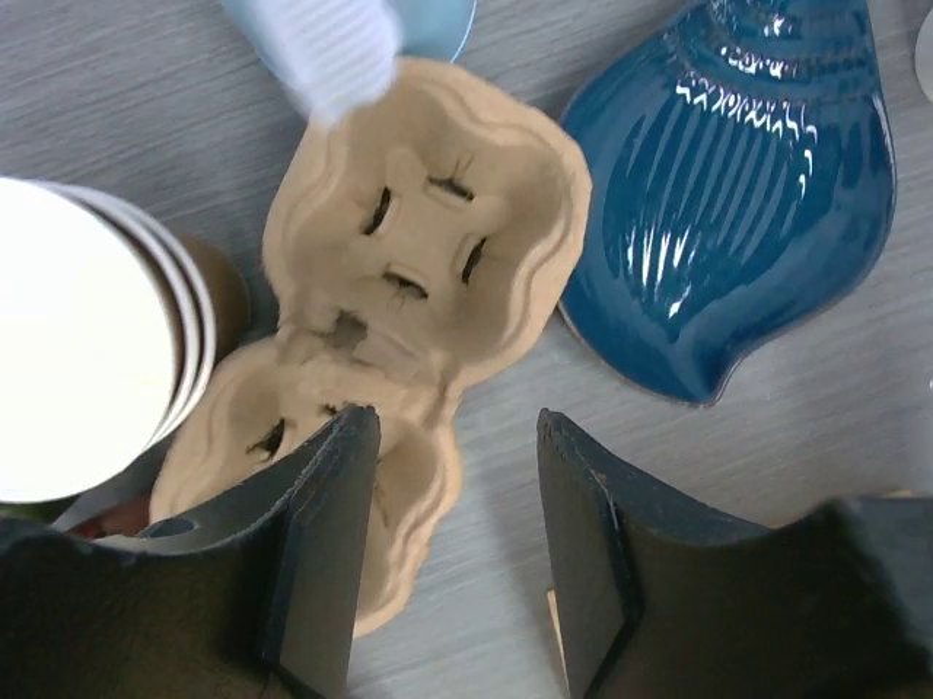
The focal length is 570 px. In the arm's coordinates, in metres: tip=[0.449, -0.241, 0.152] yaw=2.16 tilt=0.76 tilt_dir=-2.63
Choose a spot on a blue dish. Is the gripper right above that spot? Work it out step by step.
Blue dish: at (734, 139)
Spot straight below the gripper: (442, 378)
Offset right in the picture ≈ 0.135 m
Offset up in the picture ≈ 0.103 m
Picture right, in the arm's axes = (cos(yaw), sin(yaw)) = (cos(2.16), sin(2.16)) = (-0.556, 0.831)
Picture up, in the arm's axes = (-sin(yaw), cos(yaw)) = (-0.831, -0.556)
Move = offset right × picture right + offset up × picture up = 0.135 × (-0.556, 0.831) + 0.103 × (-0.831, -0.556) = (-0.161, 0.055) m
Goal = tip + move = (0.449, -0.241) + (-0.161, 0.055) = (0.288, -0.186) m
Length of the move = √((-0.161)² + 0.055²) = 0.170 m
Lined up (within 0.02 m)? 0.170 ≥ 0.02, so no
